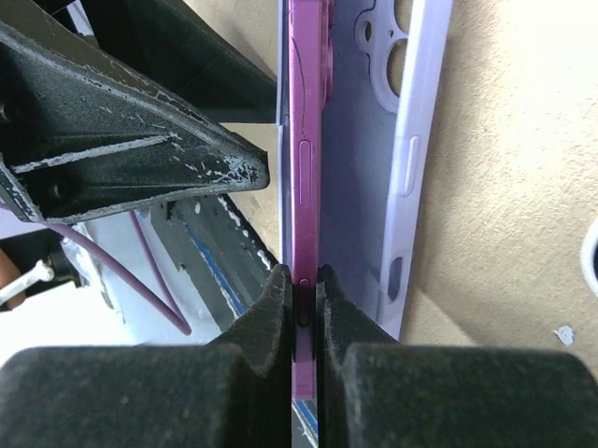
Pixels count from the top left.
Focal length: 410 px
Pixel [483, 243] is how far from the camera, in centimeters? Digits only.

12.0

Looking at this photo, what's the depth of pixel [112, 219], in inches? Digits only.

22.1

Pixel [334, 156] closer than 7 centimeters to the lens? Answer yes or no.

no

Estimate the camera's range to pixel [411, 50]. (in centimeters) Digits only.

10.6

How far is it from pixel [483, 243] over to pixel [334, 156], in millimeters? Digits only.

63

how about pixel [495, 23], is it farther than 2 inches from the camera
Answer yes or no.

yes

